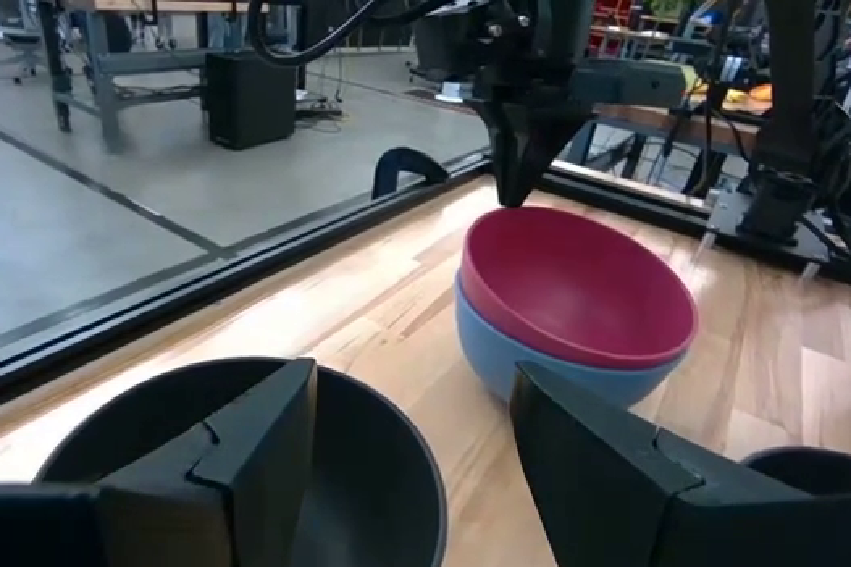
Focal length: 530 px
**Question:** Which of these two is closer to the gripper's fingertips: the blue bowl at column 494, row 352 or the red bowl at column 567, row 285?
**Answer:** the blue bowl

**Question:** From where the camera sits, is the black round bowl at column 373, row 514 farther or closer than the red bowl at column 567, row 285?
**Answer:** closer

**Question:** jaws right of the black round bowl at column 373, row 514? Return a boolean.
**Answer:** true

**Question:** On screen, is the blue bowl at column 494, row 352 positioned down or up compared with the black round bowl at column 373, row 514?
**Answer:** up

